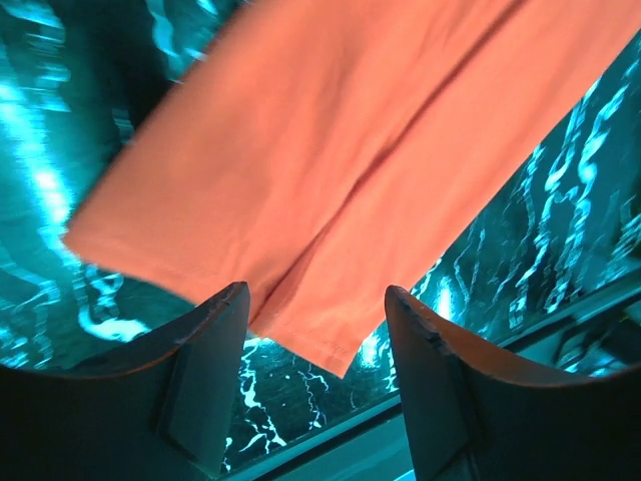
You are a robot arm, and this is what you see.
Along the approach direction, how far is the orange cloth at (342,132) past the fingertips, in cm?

10.7 cm

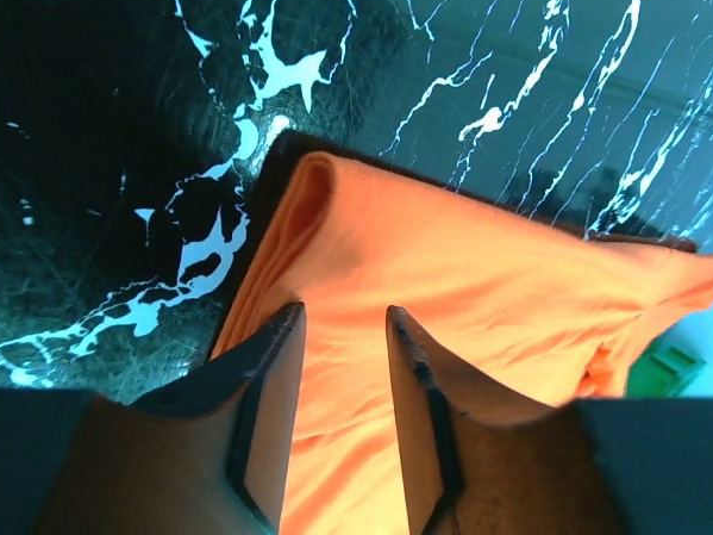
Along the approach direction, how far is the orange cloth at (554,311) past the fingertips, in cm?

8.0 cm

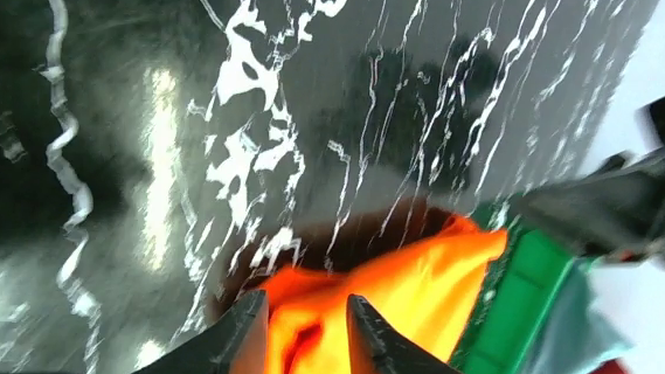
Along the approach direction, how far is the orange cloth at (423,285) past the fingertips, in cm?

7.9 cm

